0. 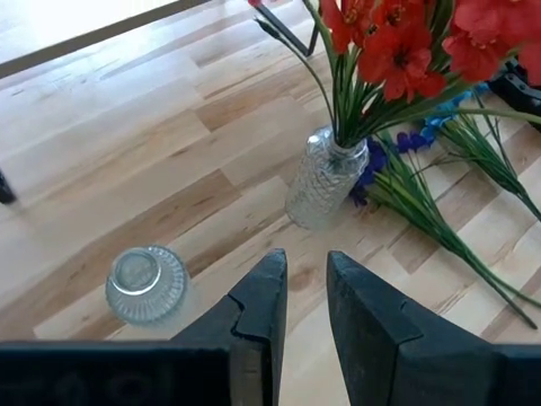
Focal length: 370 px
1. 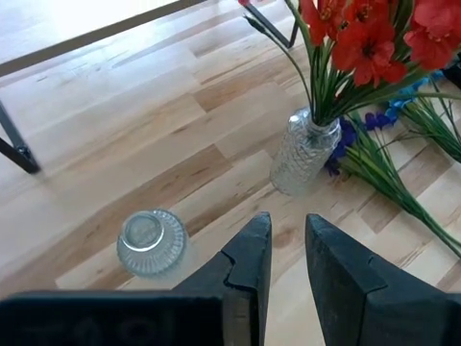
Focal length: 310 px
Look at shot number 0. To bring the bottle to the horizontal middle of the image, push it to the right.
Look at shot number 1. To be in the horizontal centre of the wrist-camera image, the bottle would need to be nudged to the right.
